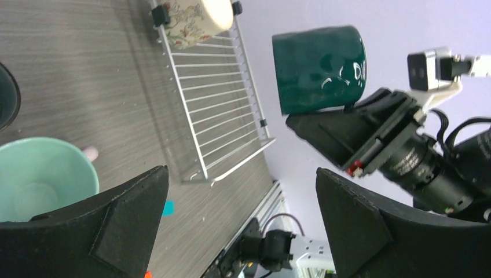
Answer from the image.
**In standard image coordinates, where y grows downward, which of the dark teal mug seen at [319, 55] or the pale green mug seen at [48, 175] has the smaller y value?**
the dark teal mug

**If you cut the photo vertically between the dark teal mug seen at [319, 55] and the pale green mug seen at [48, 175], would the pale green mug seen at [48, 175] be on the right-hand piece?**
no

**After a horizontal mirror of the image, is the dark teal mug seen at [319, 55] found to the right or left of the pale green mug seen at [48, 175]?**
left

